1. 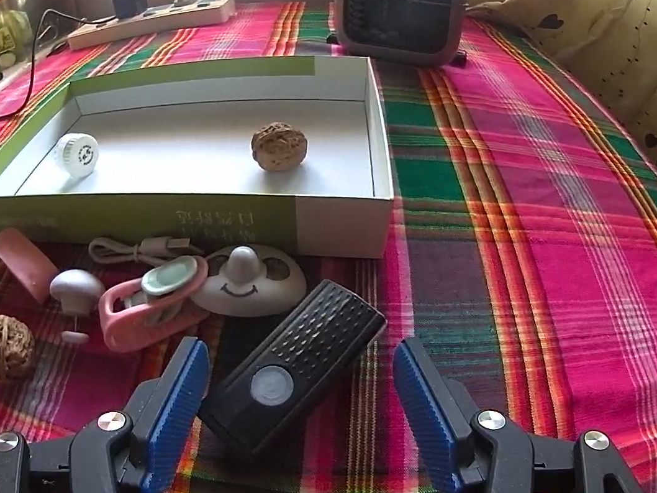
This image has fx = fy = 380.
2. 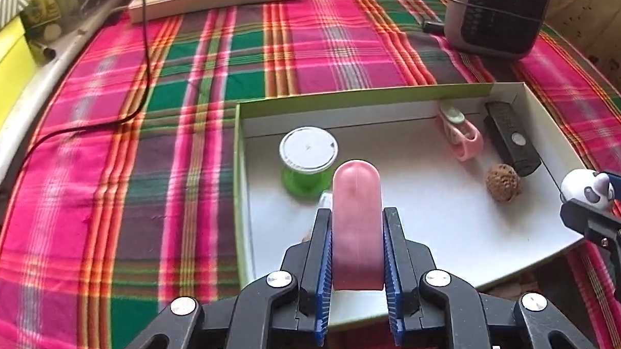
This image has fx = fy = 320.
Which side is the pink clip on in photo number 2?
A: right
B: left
A
